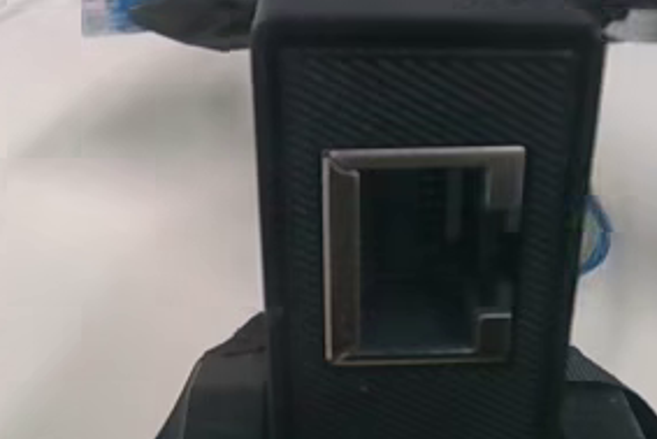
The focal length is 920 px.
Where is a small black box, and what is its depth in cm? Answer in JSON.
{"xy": [426, 296], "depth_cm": 6.5}
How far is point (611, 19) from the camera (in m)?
0.30
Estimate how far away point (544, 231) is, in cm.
6.3
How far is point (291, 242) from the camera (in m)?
0.06
